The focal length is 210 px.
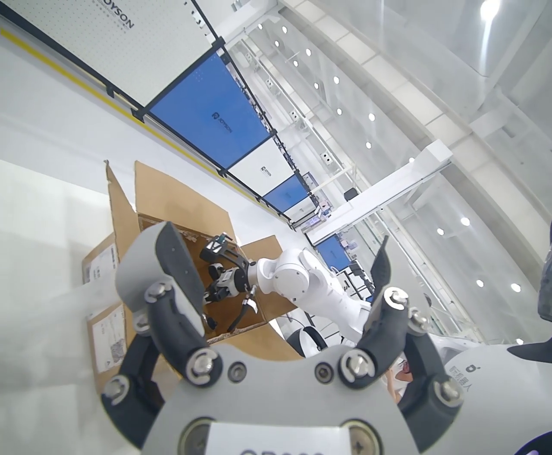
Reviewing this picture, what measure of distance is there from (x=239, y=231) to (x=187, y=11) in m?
2.257

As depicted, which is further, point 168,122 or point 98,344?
point 168,122

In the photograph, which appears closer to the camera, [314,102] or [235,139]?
[235,139]

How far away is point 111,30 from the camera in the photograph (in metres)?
1.449

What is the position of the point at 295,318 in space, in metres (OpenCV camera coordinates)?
(0.192, 1.224, 2.750)

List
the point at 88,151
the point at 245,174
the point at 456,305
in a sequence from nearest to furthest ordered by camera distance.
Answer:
the point at 88,151 → the point at 245,174 → the point at 456,305

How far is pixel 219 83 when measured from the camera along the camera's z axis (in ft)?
7.202

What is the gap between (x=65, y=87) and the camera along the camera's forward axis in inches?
55.09

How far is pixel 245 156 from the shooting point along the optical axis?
3.323 meters

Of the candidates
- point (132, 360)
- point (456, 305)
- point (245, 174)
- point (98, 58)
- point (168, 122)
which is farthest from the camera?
point (456, 305)

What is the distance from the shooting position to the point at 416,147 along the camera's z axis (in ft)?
15.882

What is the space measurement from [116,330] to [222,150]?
3105 millimetres

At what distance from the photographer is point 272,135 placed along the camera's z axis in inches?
125.20

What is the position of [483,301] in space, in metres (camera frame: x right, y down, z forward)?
(5.571, 2.059, 5.297)

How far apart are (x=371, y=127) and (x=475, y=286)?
5.313 m

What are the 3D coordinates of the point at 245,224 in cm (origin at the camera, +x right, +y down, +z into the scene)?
(-55.9, -5.2, 321.1)

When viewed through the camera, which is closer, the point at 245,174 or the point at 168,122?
the point at 168,122

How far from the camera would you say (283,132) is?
6388 millimetres

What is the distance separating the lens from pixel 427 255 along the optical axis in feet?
20.413

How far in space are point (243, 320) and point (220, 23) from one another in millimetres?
7365

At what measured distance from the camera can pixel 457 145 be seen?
4.009 m

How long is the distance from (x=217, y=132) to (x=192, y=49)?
38.32 inches

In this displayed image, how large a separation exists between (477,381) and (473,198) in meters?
5.724
